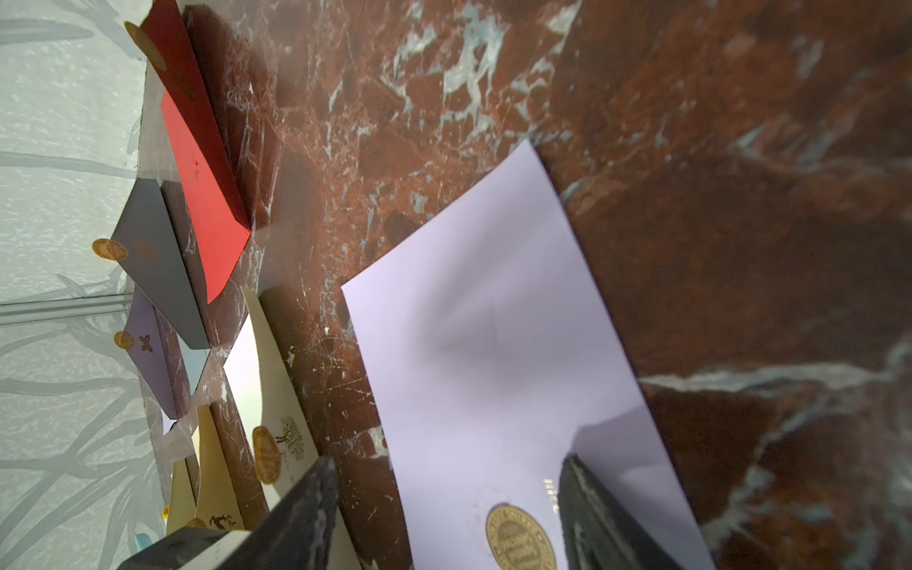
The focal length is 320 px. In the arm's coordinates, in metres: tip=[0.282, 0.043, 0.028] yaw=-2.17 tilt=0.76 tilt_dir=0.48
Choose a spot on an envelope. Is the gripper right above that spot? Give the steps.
Envelope: pixel (501, 378)
Spot straight below the gripper: (490, 433)
Error right in the image ≈ 0.004 m
Error up in the image ≈ 0.019 m
Image right, in the arm's axes = (cos(yaw), sin(yaw)) = (cos(-2.17), sin(-2.17)) = (-0.564, -0.826)
Image up, in the arm's axes = (-sin(yaw), cos(yaw)) = (0.826, -0.564)
Move = error right × image right + error up × image up = 0.004 × (-0.564, -0.826) + 0.019 × (0.826, -0.564) = (0.013, -0.014) m
Target = tip + move = (0.282, 0.043) + (0.013, -0.014) = (0.295, 0.029) m
Length of the move = √(0.013² + (-0.014)²) = 0.019 m
Lined up (within 0.02 m)? 0.019 < 0.02, so yes
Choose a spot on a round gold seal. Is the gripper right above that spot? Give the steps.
Round gold seal: pixel (267, 458)
Spot straight below the gripper: (490, 433)
Error right in the image ≈ -0.095 m
Error up in the image ≈ -0.031 m
Image right, in the arm's axes = (cos(yaw), sin(yaw)) = (cos(-2.17), sin(-2.17)) = (-0.564, -0.826)
Image up, in the arm's axes = (-sin(yaw), cos(yaw)) = (0.826, -0.564)
Move = error right × image right + error up × image up = -0.095 × (-0.564, -0.826) + (-0.031) × (0.826, -0.564) = (0.028, 0.096) m
Target = tip + move = (0.282, 0.043) + (0.028, 0.096) = (0.310, 0.139) m
Length of the move = √(0.028² + 0.096²) = 0.100 m
Lined up (within 0.02 m)? 0.100 ≥ 0.02, so no
